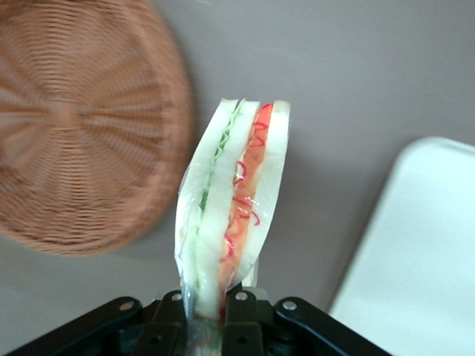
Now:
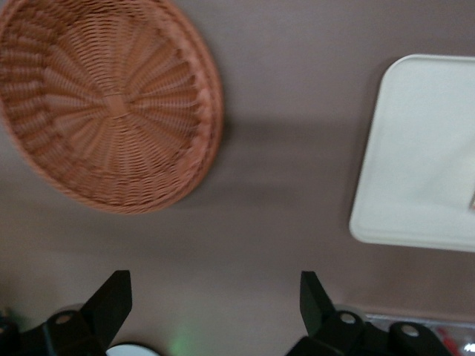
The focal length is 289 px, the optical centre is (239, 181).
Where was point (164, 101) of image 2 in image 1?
[123, 123]
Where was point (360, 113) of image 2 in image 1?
[364, 192]
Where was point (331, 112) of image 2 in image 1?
[328, 183]
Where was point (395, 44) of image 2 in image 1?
[423, 119]
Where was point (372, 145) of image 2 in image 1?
[371, 235]
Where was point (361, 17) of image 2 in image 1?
[387, 78]
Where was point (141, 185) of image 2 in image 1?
[74, 217]
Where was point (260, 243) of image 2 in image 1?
hidden
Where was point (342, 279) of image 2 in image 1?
out of view
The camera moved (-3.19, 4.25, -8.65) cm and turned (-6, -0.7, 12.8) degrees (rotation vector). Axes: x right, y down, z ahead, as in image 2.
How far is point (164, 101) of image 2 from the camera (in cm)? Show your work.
In image 1: (123, 123)
Lens distortion: small
Without the rotation = (123, 123) rotated by (6, 0.7, -12.8) degrees = (111, 119)
Disparity in x = 111 - 164 = -53 px
Pixels from centre = 111 - 239 = -128 px
Depth = (focal length * move right - pixels from centre * move ahead) / disparity = (289 * (-3.19) - (-128) * (-8.65)) / (-53) = (-921.91 - 1107.2) / (-53) = -2029.11 / (-53) = 38.3 cm
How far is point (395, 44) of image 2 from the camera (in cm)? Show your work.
In image 1: (423, 119)
Lens distortion: small
Without the rotation = (423, 119) rotated by (6, 0.7, -12.8) degrees = (412, 44)
Disparity in x = 412 - 395 = 17 px
Pixels from centre = 412 - 239 = 173 px
Depth = (focal length * move right - pixels from centre * move ahead) / disparity = (289 * (-3.19) - 173 * (-8.65)) / 17 = (-921.91 - (-1496.45)) / 17 = 574.54 / 17 = 33.8 cm
